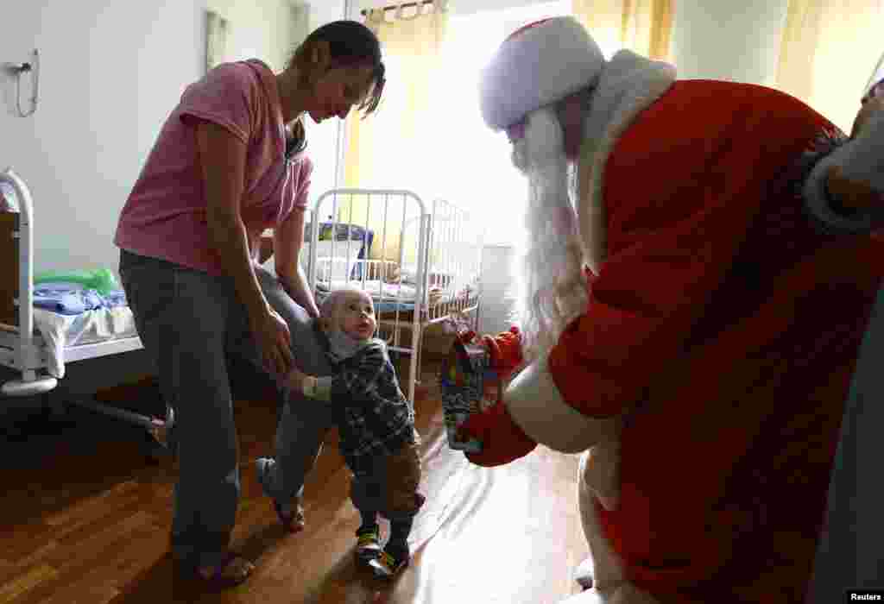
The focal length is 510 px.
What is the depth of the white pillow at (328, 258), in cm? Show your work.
Edge pixels: (303, 260), (358, 260)
Real span ≈ 27.6 cm
Apparent span = 358 − 303 = 55 px
Depth = focal length × real span / apparent span = 510 × 27.6 / 55 = 255.9 cm
